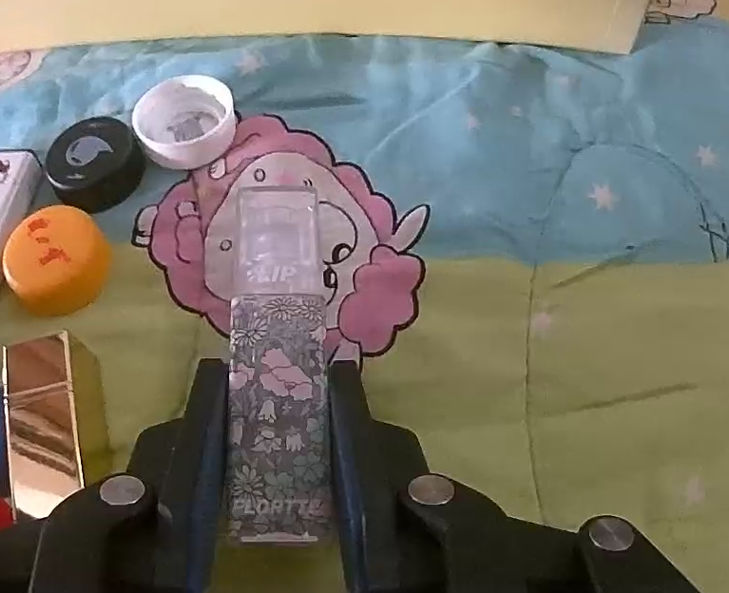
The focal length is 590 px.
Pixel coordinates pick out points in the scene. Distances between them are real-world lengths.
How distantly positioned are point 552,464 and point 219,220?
0.11m

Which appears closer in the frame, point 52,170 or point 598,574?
point 598,574

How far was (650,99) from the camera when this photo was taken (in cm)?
18.2

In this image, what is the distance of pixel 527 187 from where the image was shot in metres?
0.16

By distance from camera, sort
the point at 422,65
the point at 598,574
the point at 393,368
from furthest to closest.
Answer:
the point at 422,65 > the point at 393,368 > the point at 598,574

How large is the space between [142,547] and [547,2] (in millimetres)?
194

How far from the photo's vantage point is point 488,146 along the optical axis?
16.8 cm

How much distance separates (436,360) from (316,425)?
0.139ft

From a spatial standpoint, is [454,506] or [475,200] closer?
[454,506]

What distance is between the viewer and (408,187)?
16.0cm

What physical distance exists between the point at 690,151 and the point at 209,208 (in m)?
0.16

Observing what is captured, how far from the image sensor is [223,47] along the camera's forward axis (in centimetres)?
19.0

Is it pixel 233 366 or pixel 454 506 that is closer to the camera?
pixel 454 506

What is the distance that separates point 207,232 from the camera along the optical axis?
0.15m

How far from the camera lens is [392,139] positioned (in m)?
0.17

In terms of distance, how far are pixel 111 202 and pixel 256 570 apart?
108 millimetres

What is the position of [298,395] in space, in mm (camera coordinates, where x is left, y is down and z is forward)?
(12, 18, 107)

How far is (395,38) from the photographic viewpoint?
192 mm

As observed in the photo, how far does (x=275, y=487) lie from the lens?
98mm

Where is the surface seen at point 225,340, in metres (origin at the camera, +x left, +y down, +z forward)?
(0.033, 0.011, 0.139)

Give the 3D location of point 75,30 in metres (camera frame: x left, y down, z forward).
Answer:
(0.109, -0.100, 0.187)

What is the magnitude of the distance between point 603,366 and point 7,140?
0.651 feet

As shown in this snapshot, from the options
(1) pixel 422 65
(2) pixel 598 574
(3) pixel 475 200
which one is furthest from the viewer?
(1) pixel 422 65
